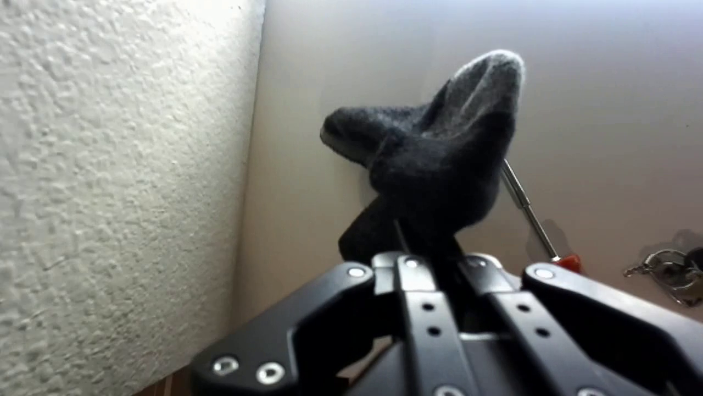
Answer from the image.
Tell me if the surface at (657, 335) is farther away than the textured wall at (126, 164). It may not be in the frame, in which case answer "absent".
nope
